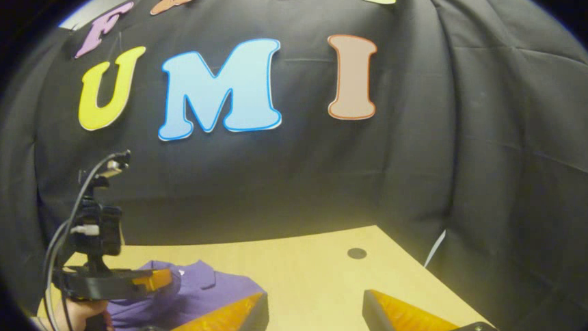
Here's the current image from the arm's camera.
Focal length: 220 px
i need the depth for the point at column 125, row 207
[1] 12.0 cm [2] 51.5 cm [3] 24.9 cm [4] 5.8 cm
2
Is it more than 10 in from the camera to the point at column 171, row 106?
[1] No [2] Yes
2
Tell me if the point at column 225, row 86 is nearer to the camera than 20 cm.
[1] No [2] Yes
1
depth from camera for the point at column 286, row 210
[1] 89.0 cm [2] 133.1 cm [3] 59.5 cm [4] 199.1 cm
3
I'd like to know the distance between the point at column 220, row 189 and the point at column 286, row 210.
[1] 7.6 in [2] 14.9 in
1
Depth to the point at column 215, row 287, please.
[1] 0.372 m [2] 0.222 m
1
